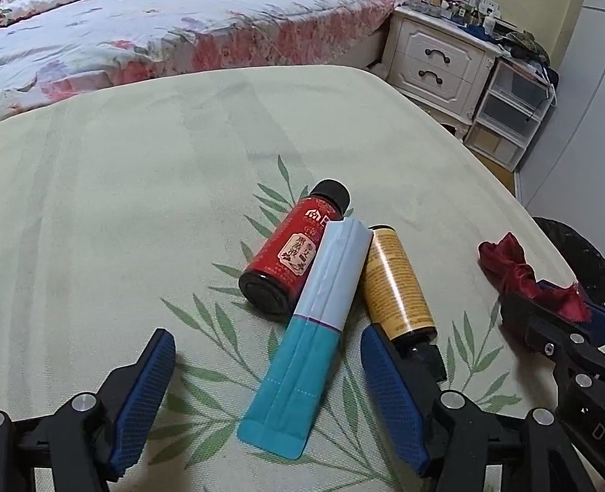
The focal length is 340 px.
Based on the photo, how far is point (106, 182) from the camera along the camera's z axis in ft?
0.546

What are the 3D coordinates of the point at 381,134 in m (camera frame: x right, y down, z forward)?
(0.059, -0.081, 0.236)

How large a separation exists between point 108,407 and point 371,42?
1.520m

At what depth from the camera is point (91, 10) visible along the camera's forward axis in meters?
0.534

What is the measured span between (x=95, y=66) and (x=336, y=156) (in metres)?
0.346

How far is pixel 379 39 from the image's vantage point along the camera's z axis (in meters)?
1.312

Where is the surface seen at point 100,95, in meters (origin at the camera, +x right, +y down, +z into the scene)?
(-0.167, -0.128, 0.227)

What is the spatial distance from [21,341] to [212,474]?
3.80 inches

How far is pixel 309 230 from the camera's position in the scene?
0.446 ft

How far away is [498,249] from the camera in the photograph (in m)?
0.158

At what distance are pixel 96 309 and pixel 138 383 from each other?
0.059m

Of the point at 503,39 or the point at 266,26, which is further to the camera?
the point at 503,39

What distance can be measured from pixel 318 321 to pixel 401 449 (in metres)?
0.053

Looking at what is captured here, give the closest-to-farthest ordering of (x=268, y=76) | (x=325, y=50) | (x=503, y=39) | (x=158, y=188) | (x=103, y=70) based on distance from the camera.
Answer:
1. (x=158, y=188)
2. (x=268, y=76)
3. (x=103, y=70)
4. (x=325, y=50)
5. (x=503, y=39)

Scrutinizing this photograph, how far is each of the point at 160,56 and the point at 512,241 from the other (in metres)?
0.485

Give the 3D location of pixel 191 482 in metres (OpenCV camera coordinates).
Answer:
(-0.034, 0.079, 0.087)

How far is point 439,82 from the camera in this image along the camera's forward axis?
1.379 meters

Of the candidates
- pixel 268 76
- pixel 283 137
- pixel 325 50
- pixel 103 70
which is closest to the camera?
pixel 283 137

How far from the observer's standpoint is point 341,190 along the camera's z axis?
16.1 cm

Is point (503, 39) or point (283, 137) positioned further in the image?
point (503, 39)

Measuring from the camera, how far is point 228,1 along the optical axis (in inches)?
24.33

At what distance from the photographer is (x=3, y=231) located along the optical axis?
5.21 inches

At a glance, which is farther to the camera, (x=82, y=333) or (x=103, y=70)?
(x=103, y=70)
